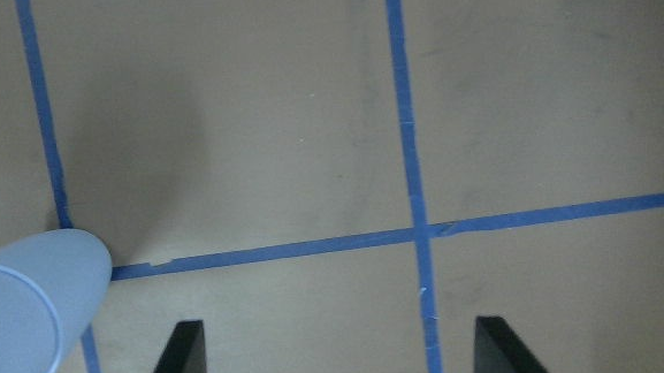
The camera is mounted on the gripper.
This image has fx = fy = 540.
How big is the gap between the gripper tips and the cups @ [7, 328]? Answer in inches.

7.0 inches.

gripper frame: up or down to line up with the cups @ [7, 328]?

Down.

